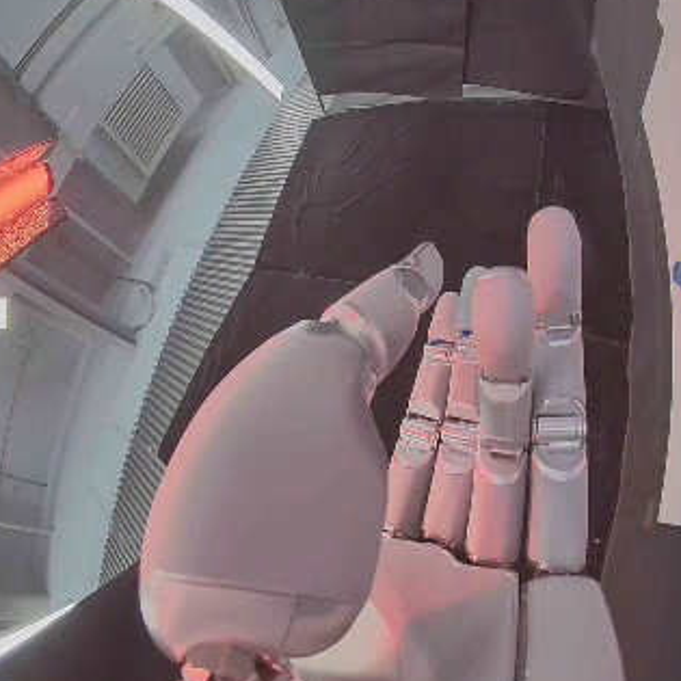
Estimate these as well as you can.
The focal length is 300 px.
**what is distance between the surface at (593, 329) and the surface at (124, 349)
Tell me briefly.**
Best guess: 2.17 metres.

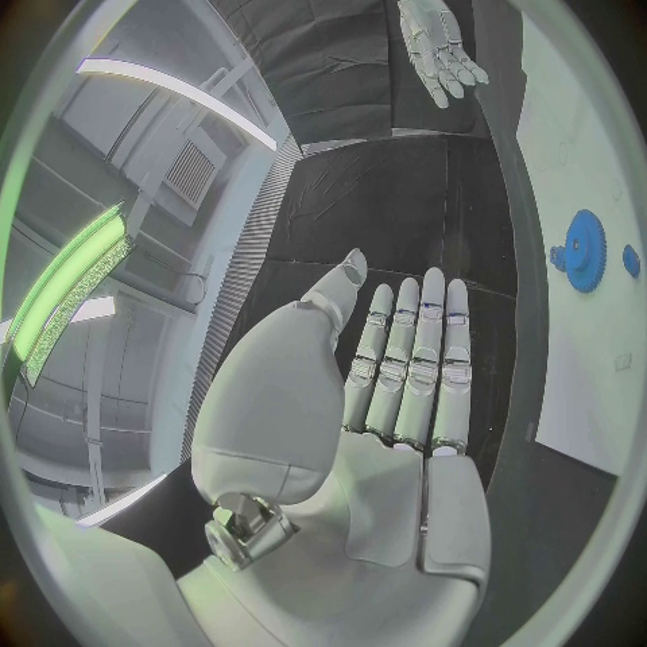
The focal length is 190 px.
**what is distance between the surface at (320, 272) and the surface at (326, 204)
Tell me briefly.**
Best guess: 0.36 metres.

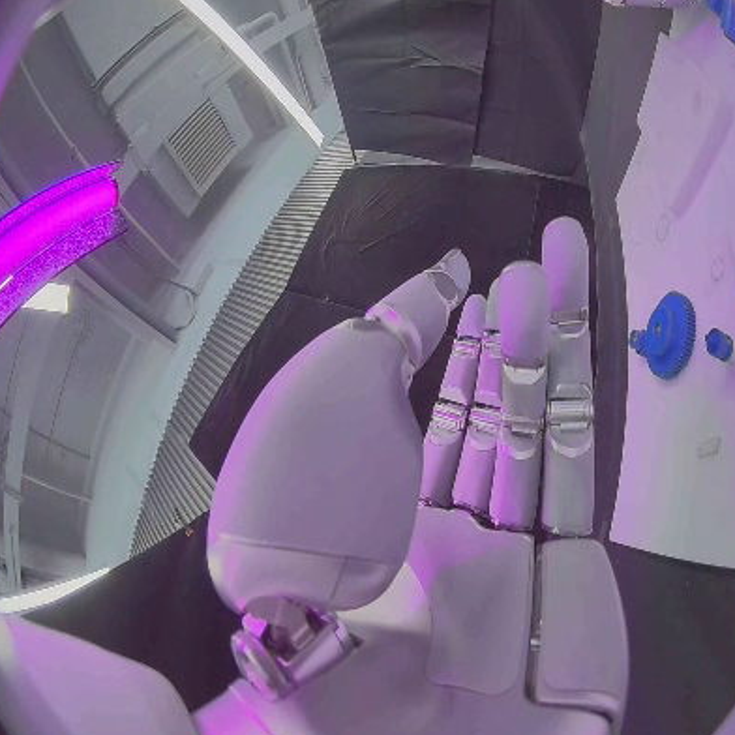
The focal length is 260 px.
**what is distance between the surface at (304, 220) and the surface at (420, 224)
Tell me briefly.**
Best guess: 0.70 metres.

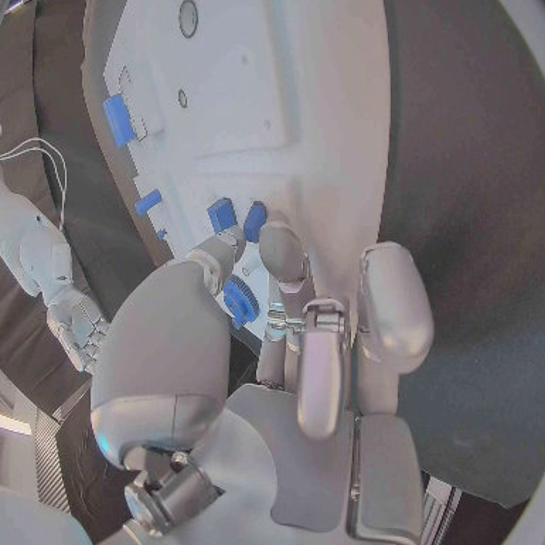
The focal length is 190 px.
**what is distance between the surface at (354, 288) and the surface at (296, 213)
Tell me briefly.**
Best guess: 0.05 metres.

